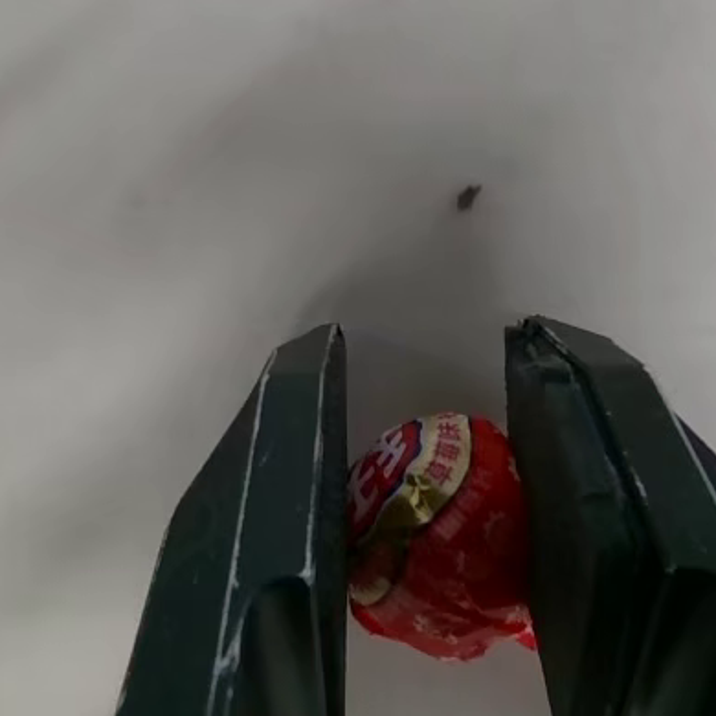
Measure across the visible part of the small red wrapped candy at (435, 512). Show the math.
Actual span: about 2.9 cm
Opposite edges: (430, 418), (444, 658)
Apparent span = sqrt((444 - 430)^2 + (658 - 418)^2) = 240 px
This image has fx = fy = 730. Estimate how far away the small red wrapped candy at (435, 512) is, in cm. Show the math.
Distance from the camera = focal length * actual span / apparent span = 730 * 2.9 / 240 = 8.8 cm
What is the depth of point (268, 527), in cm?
6.1
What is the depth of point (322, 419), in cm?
7.0
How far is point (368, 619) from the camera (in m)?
0.08
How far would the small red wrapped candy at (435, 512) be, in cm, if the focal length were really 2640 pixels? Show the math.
Distance from the camera = focal length * actual span / apparent span = 2640 * 2.9 / 240 = 31.9 cm
